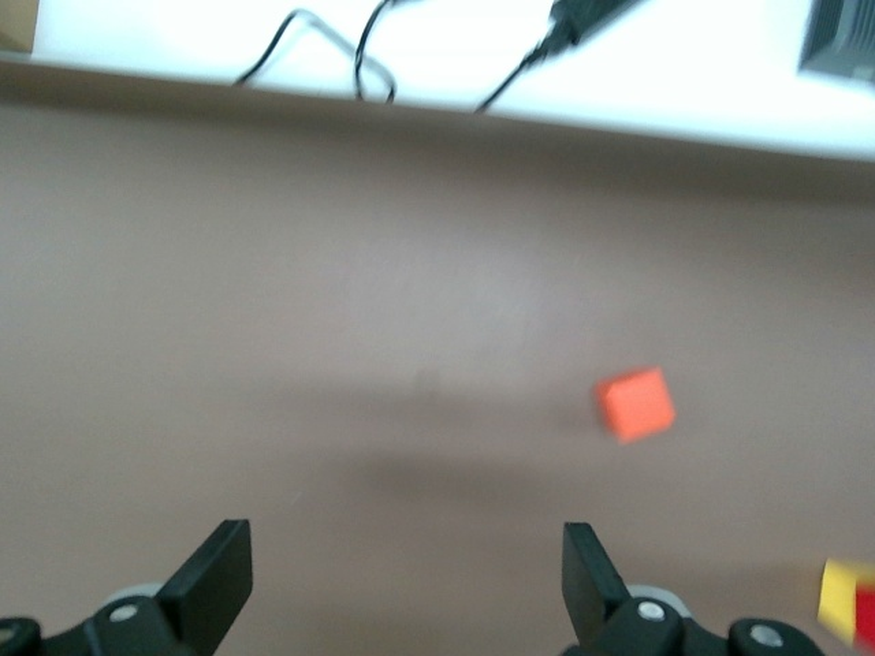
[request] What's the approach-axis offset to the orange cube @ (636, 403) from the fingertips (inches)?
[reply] 12.3
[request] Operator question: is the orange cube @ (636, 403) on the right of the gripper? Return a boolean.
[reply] true
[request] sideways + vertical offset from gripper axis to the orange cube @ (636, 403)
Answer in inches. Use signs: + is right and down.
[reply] [7.3, 1.1]
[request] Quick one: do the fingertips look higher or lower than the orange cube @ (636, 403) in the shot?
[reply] lower
